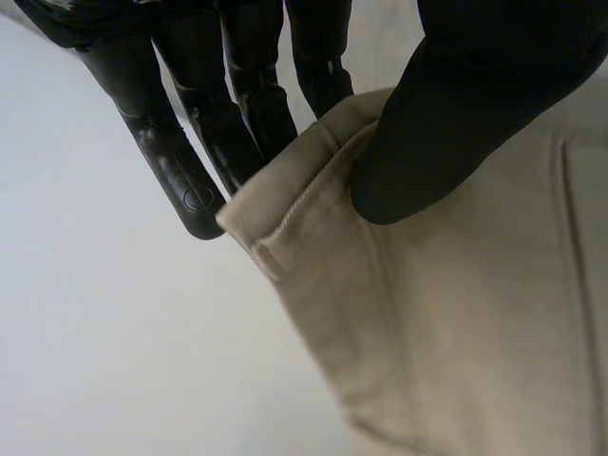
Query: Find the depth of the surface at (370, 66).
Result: 56.6 cm
